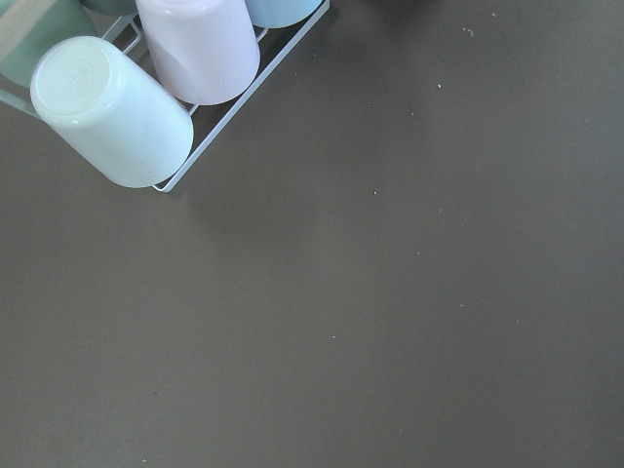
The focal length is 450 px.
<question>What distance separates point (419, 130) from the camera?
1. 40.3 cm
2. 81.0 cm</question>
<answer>1. 40.3 cm</answer>
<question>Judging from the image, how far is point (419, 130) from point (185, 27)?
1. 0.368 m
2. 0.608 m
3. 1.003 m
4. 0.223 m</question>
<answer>4. 0.223 m</answer>
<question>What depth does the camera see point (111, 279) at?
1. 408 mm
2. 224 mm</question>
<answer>1. 408 mm</answer>
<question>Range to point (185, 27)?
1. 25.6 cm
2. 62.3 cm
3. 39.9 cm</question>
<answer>1. 25.6 cm</answer>
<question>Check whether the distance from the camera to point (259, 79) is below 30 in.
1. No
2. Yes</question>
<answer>2. Yes</answer>
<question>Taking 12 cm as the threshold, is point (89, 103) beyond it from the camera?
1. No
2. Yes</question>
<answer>2. Yes</answer>
